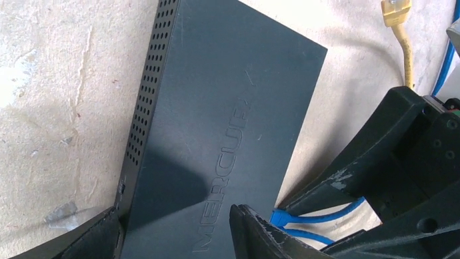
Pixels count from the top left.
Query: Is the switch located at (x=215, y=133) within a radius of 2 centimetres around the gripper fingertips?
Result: Nope.
